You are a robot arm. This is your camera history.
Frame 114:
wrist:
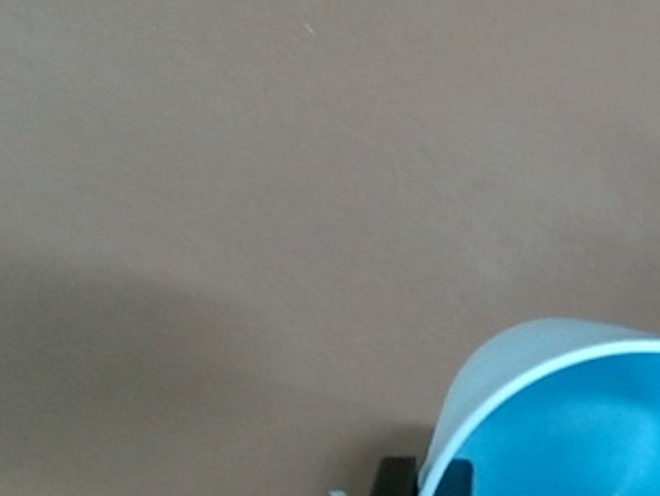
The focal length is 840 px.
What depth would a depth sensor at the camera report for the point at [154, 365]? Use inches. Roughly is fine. 16 inches
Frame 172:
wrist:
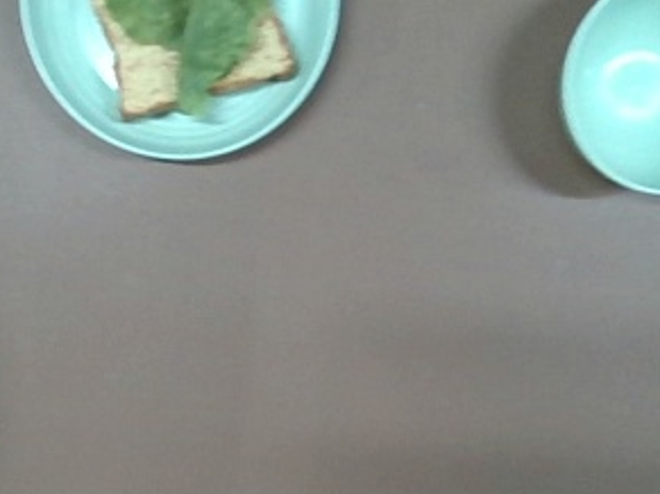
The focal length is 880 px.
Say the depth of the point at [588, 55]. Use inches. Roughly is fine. 24 inches
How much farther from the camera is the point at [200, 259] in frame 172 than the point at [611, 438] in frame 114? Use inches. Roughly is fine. 15 inches
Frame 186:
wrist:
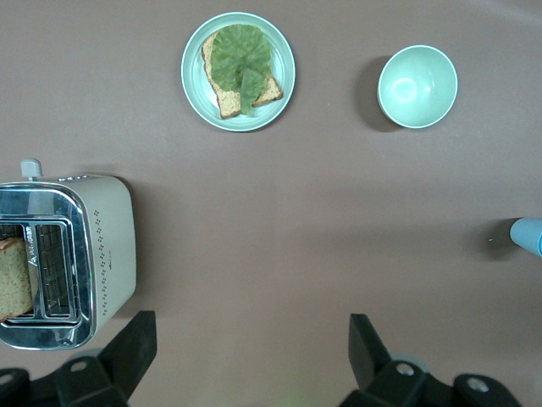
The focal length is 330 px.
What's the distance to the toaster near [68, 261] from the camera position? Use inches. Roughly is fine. 18 inches
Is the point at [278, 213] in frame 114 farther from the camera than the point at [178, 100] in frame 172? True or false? False
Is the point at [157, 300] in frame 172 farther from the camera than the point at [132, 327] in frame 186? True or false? True
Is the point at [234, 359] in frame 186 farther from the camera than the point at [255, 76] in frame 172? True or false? True
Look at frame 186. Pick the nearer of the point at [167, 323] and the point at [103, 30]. The point at [103, 30]
